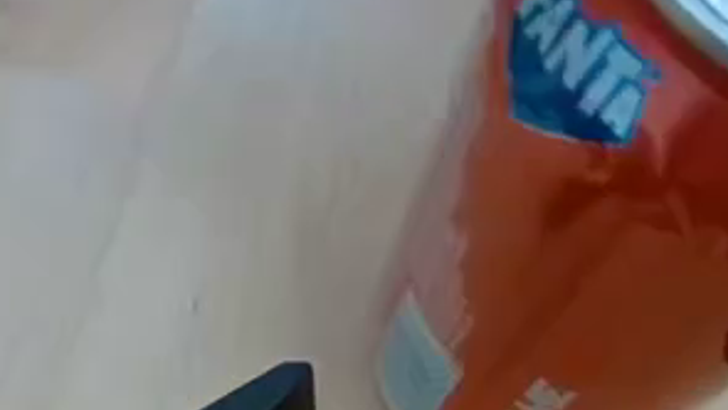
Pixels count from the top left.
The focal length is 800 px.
From the camera's point of view, is the spot at pixel (418, 82) or the spot at pixel (588, 11) farther away?
spot at pixel (418, 82)
Which is farther away in this picture, the can @ (716, 174) or the spot at pixel (33, 334)?
spot at pixel (33, 334)
farther from camera: the spot at pixel (65, 376) or the spot at pixel (482, 225)?
spot at pixel (65, 376)
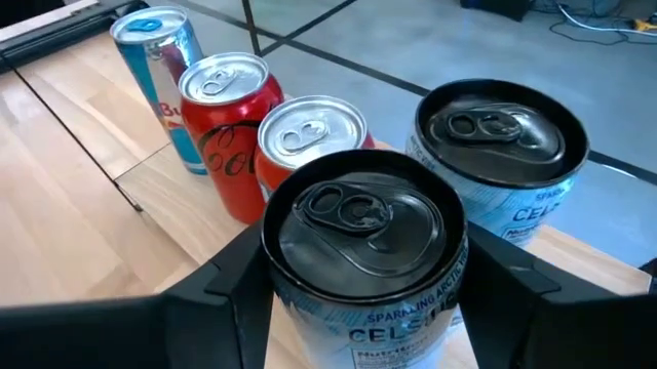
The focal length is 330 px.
From the camera's point of view, is the spot at pixel (163, 21) or the spot at pixel (438, 77) farther away?
spot at pixel (438, 77)
Which is farther away in this picture, the blue-silver can @ (154, 46) or the spot at pixel (292, 151)?
blue-silver can @ (154, 46)
farther from camera: the spot at pixel (27, 164) or the spot at pixel (362, 28)?
spot at pixel (362, 28)
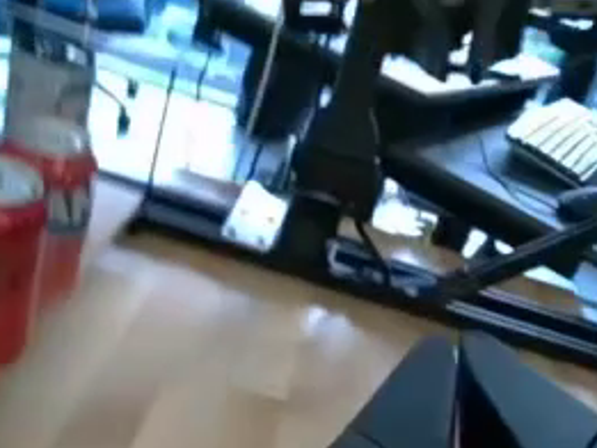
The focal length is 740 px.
From the camera's point of view, is the spot at pixel (385, 26) or the spot at pixel (296, 325) farther away?
spot at pixel (296, 325)
Which is farther away in this picture, the spot at pixel (303, 424) or the spot at pixel (513, 264)?
spot at pixel (513, 264)
farther from camera: the spot at pixel (174, 280) or the spot at pixel (593, 42)?
spot at pixel (174, 280)
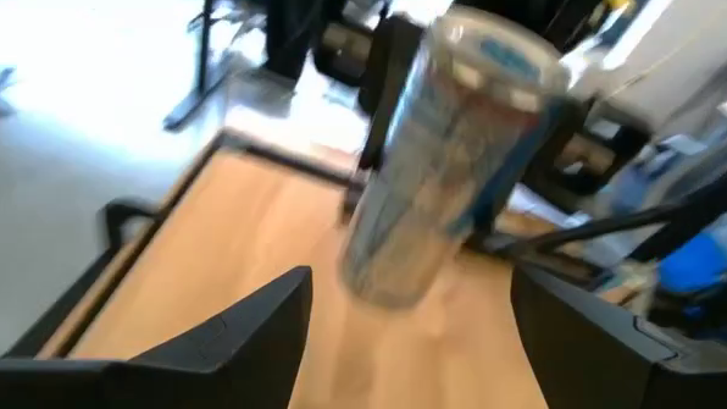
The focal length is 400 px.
From the camera's point of view, is the spot at pixel (533, 259) or the spot at pixel (88, 355) farther away?
spot at pixel (533, 259)
Which is farther away in this picture, the spot at pixel (118, 165) or the can @ (453, 148)?
spot at pixel (118, 165)
farther from camera: the spot at pixel (633, 72) or the spot at pixel (38, 191)?
spot at pixel (633, 72)
